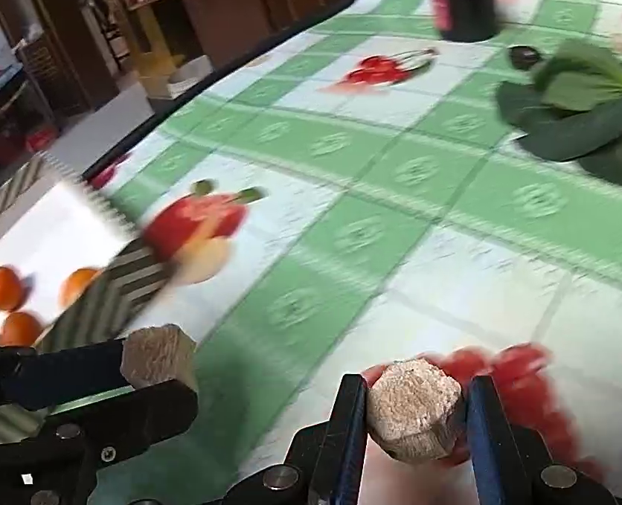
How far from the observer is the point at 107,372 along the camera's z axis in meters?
0.158

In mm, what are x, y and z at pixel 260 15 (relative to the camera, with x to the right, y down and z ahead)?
(-193, -745, 1316)

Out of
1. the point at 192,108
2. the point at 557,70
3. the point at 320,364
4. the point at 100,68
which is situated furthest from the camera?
the point at 100,68

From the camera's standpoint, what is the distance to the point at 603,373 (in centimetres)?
13.1

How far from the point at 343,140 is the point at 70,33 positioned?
12.342 ft

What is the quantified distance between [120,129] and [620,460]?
308.8cm

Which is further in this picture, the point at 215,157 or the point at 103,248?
the point at 215,157

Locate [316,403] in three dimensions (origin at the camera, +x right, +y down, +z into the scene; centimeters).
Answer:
(0.1, 5.6, 16.5)

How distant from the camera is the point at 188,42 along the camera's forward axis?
1930 millimetres

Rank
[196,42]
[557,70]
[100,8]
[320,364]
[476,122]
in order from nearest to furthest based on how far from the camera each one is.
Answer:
[320,364], [557,70], [476,122], [196,42], [100,8]

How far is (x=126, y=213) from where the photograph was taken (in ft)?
1.037

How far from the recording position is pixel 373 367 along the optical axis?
0.167m

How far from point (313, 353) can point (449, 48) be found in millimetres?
289

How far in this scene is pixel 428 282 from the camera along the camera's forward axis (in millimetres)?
185

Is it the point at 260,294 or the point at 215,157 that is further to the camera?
the point at 215,157

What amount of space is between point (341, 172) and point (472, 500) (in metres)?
0.187

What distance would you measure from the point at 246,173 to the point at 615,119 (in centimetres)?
22.1

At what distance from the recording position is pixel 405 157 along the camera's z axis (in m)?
0.250

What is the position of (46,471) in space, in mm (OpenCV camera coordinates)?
(-70, 52, 93)

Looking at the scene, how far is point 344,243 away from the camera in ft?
0.715

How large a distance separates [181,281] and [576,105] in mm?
232

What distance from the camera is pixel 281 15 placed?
4.337 feet
